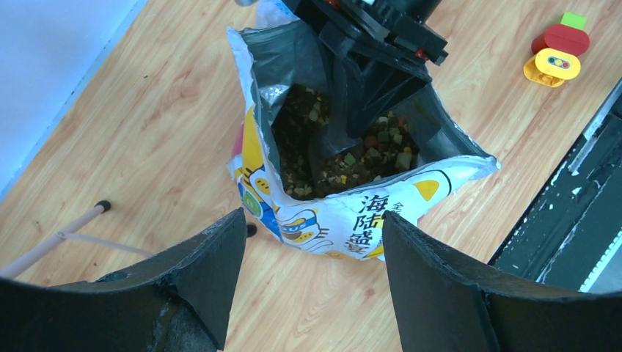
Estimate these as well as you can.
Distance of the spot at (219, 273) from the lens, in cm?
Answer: 10.7
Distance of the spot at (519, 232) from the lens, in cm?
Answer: 47.4
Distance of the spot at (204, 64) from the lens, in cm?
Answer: 52.7
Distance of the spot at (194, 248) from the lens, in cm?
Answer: 9.6
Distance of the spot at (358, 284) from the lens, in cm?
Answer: 48.9
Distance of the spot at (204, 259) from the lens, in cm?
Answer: 9.2
